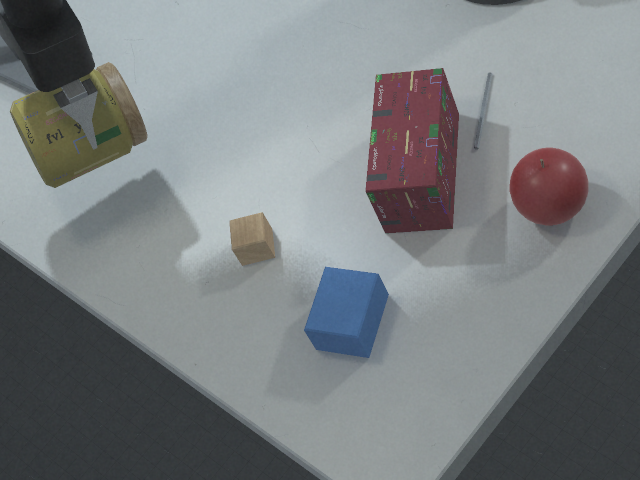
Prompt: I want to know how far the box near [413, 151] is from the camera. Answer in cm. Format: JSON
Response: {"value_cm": 126}

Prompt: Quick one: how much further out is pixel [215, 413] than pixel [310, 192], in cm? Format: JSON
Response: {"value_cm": 84}

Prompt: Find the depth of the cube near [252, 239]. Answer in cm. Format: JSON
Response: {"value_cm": 131}

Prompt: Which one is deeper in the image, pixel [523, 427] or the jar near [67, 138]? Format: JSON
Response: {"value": "pixel [523, 427]"}

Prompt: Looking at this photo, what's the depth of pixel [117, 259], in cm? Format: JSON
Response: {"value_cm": 139}

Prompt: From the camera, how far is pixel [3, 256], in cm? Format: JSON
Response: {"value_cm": 248}

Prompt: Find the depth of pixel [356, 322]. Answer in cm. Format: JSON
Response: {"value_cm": 123}

